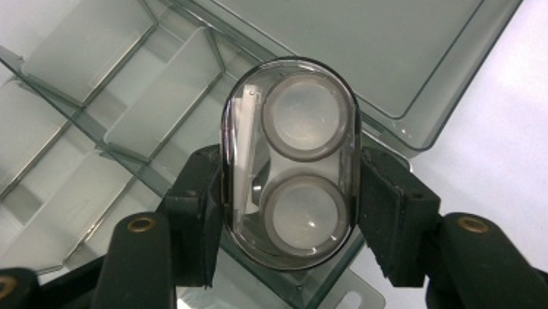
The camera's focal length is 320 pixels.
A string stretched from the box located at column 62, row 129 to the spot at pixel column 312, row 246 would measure 14.8 centimeters.
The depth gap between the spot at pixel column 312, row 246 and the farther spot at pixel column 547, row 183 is 7.0 centimeters.
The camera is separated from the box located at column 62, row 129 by 16.0 centimeters.
